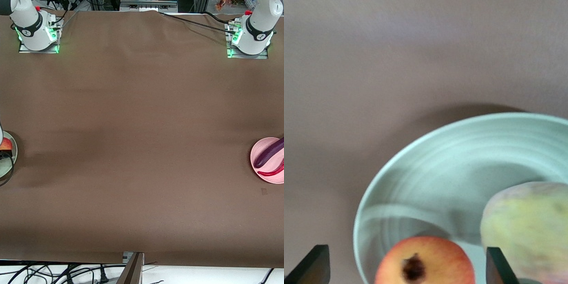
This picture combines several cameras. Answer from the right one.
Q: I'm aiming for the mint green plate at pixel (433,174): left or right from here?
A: Easy: right.
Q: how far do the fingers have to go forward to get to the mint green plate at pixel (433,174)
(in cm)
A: Still 4.2 cm.
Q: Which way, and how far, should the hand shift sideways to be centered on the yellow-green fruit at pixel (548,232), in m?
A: Probably 0.081 m to the right.
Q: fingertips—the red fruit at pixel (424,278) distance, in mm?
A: Roughly 18 mm.
